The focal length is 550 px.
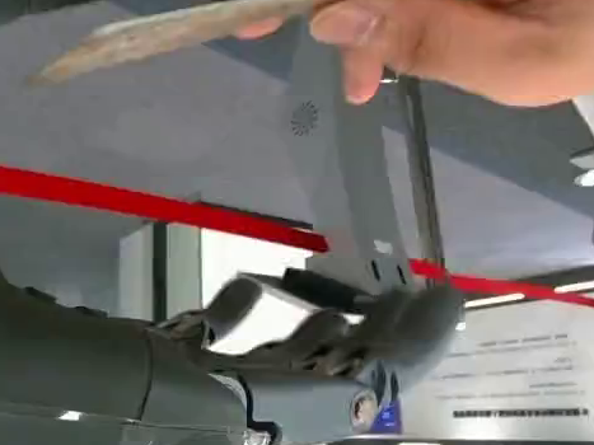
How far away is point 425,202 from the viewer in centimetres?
180.4

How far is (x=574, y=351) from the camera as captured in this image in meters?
6.689

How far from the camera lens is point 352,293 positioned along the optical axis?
1166 mm

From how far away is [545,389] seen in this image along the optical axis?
22.238 feet

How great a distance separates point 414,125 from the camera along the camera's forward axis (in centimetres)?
187.8

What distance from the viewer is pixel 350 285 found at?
121.2cm

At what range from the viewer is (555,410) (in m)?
6.668

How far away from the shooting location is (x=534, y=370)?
6905 mm

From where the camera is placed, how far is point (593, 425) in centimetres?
639.5
